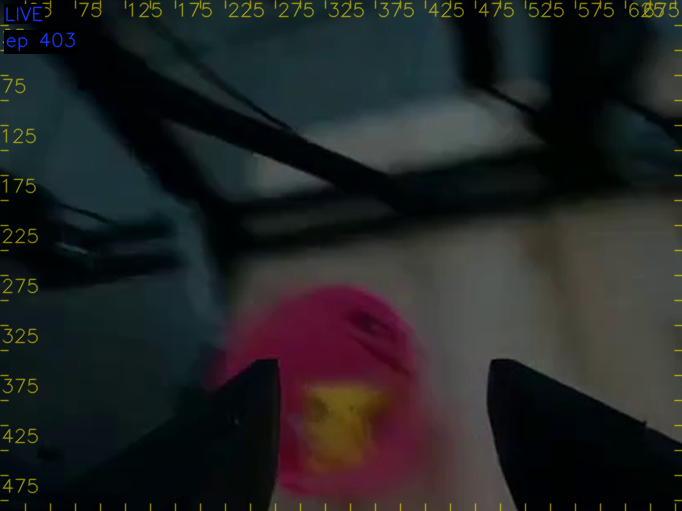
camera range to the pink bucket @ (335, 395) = 43.8 centimeters
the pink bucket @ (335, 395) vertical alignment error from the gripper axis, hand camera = Down: 17.9 centimeters
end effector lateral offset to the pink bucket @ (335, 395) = Left: 1.4 centimeters
